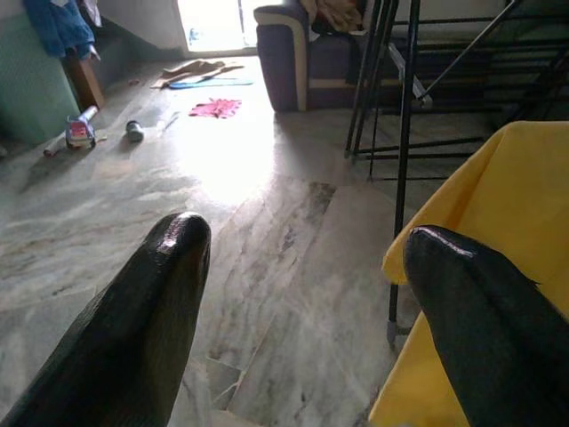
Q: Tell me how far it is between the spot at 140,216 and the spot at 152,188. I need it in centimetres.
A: 16.3
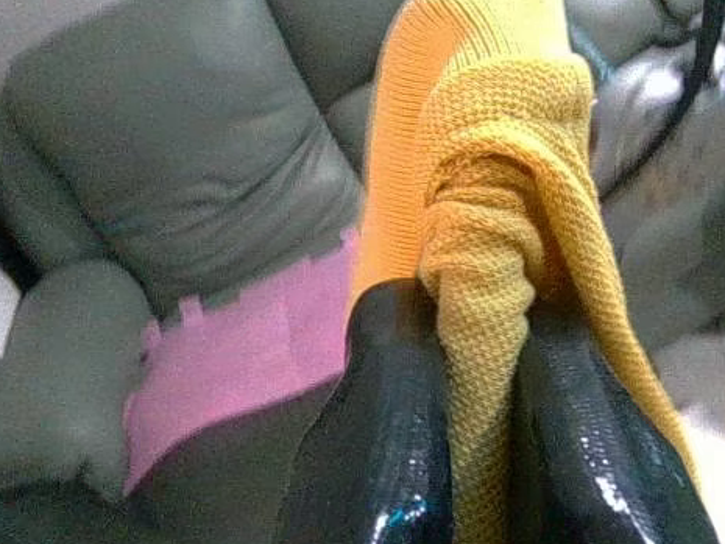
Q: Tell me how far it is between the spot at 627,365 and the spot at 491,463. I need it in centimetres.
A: 2.8
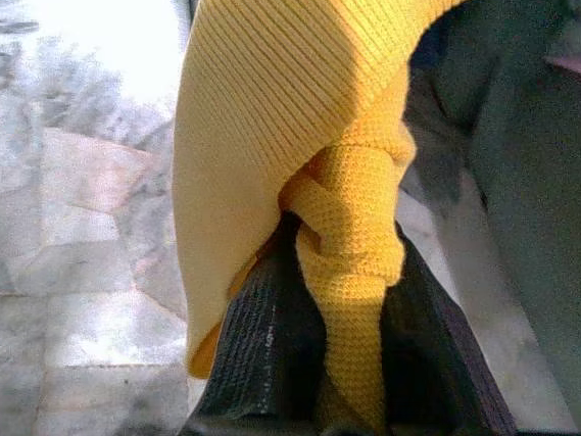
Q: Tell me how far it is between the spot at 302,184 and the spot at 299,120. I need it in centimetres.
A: 1.0
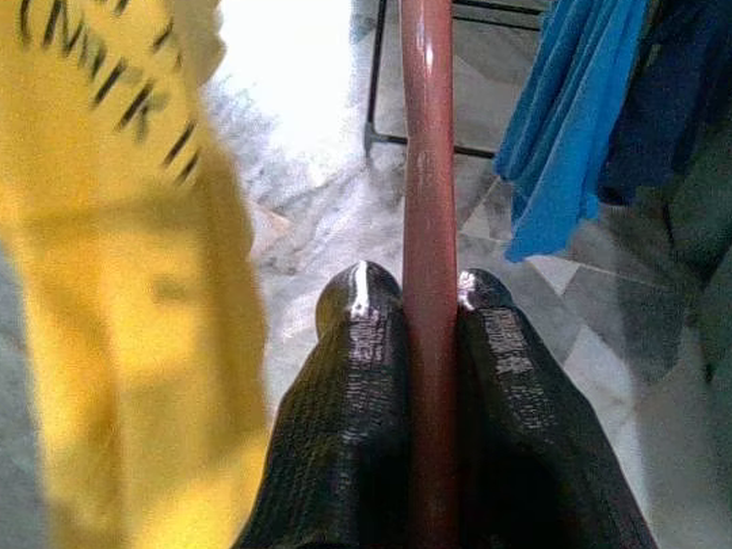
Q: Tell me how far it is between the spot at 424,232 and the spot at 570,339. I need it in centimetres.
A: 96.2
